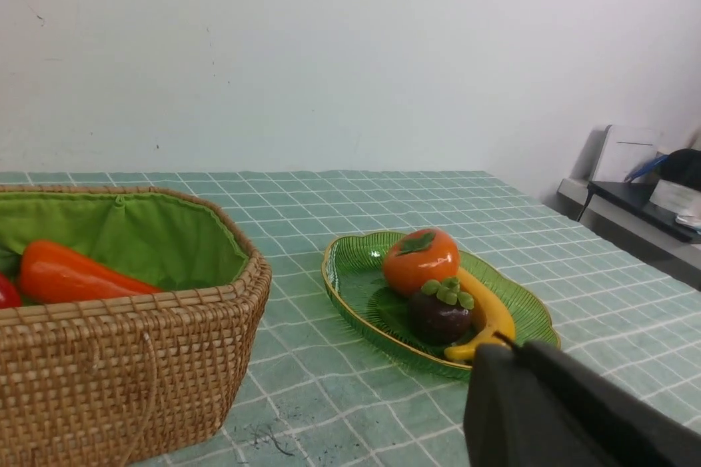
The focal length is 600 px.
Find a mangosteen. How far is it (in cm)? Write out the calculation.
Position in the image: (438, 304)
Endpoints: (409, 316), (472, 306)
Apparent size = √((472 - 409)² + (316 - 306)²) = 64 px
True size ≈ 6.2 cm
Distance from the camera = focal length · true size / apparent size = 600 · 6.2 / 64 = 58.1 cm
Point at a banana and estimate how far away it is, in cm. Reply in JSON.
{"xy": [492, 318], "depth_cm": 59.4}
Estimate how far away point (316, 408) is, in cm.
50.8
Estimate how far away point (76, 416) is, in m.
0.350
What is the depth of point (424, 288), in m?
0.618
